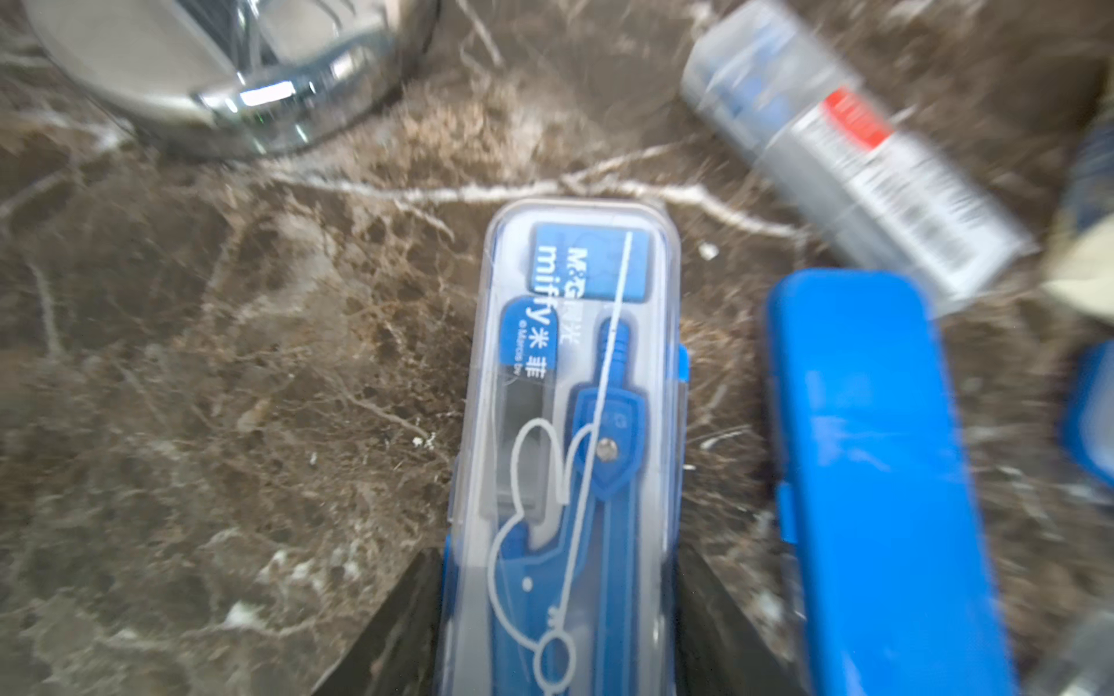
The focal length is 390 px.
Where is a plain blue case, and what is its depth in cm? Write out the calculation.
Position in the image: (874, 482)
Edge pixels: (780, 508), (968, 471)
Span in pixels = sqrt((968 - 780)^2 + (508 - 471)^2) = 192 px
Real span ≈ 5.4 cm
Distance from the camera = focal length * real span / span in pixels = 390 * 5.4 / 192 = 11.0 cm
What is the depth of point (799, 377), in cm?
11.8
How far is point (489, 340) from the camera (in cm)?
9.3
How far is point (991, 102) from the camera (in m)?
0.162
